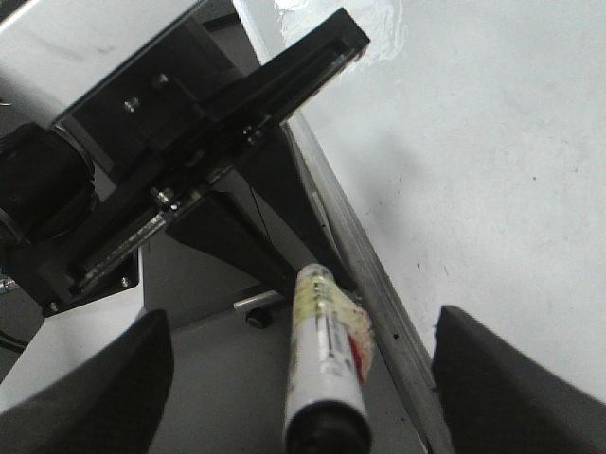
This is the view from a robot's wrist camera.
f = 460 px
### camera to point (506, 305) distance pls
In cm, please. Return JSON.
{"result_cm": 21.4}

### Could you estimate how far the marker seen at (327, 369) is from the camera (cm)? Return JSON.
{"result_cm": 8.4}

### Please determine whether point (459, 81) is closer to the camera than point (367, 183). Return JSON.
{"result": true}

### Does point (546, 332) lie beyond 31cm of the camera? Return JSON.
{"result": false}

### Is distance camera to point (491, 83) smaller than 10cm? Return JSON.
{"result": false}

### please estimate depth for point (214, 82)
In cm, please. Return JSON.
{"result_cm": 16.8}

### Estimate depth: point (171, 217). In cm, please. Return JSON.
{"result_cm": 17.9}

